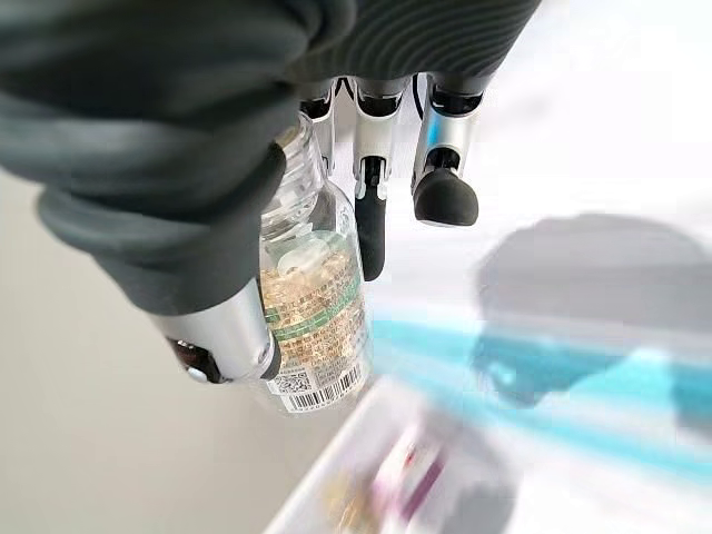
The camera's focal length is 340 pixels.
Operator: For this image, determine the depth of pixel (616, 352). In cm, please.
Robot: 22.1
